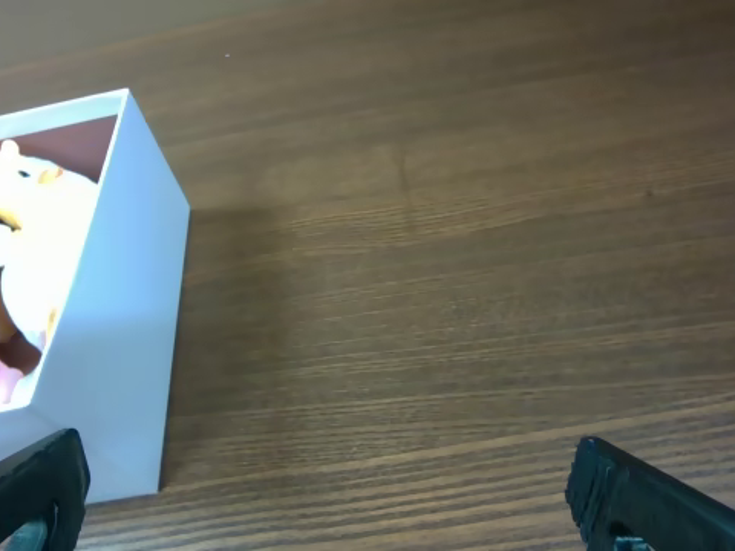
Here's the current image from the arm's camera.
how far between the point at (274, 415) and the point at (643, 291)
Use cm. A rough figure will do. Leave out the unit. 19
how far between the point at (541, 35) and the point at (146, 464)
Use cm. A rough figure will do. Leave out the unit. 43
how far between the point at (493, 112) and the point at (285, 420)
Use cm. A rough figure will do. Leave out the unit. 26
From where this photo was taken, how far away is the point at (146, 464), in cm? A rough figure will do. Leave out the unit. 21
